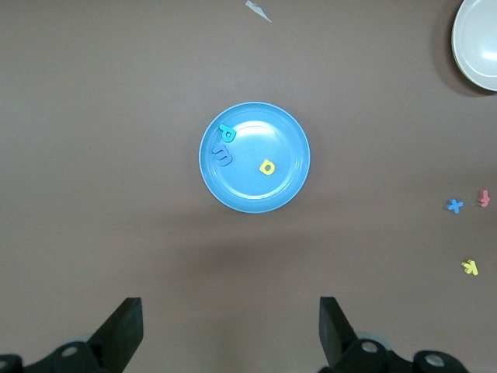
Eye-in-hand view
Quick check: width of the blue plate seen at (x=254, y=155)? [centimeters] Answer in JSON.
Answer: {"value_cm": 19.6}
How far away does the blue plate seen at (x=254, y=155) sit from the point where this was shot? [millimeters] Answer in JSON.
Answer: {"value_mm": 551}
